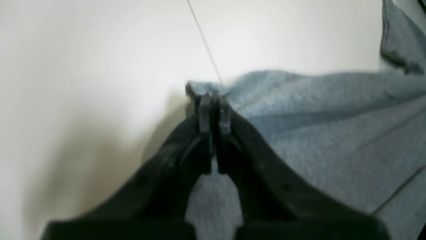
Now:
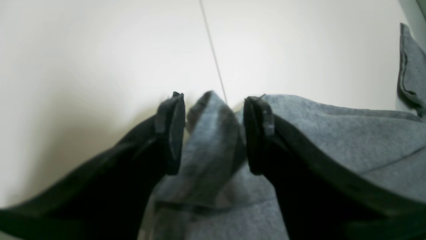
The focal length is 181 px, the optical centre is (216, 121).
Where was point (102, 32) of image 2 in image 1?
[128, 34]
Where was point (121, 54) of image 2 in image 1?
[143, 49]
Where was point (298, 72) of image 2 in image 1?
[286, 49]
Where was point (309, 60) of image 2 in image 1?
[295, 38]
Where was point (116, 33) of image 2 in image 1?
[138, 34]
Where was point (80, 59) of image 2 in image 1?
[115, 56]
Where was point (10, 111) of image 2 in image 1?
[74, 97]
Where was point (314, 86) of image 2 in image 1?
[301, 60]
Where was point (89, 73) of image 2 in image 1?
[123, 66]
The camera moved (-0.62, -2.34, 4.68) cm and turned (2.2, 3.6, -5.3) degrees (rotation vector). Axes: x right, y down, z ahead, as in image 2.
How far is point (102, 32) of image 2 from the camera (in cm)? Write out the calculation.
Match in image 1: (128, 34)
Lens distortion: small
Corrected for the turn = (128, 34) rotated by (-2.2, -3.6, 5.3) degrees = (124, 31)
Disparity in x = 124 - 102 = 22 px
Pixels from centre = 124 - 216 = -92 px
Depth = (focal length × move right - pixels from centre × move ahead) / disparity = (181 × (-0.62) - (-92) × 4.68) / 22 = (-112.22 - (-430.56)) / 22 = 318.34 / 22 = 14.5 cm
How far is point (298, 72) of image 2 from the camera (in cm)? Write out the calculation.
Match in image 1: (286, 49)
Lens distortion: small
Corrected for the turn = (286, 49) rotated by (-2.2, -3.6, 5.3) degrees = (278, 64)
Disparity in x = 278 - 298 = -20 px
Pixels from centre = 278 - 216 = 62 px
Depth = (focal length × move right - pixels from centre × move ahead) / disparity = (181 × (-0.62) - 62 × 4.68) / (-20) = (-112.22 - 290.16) / (-20) = -402.38 / (-20) = 20.1 cm
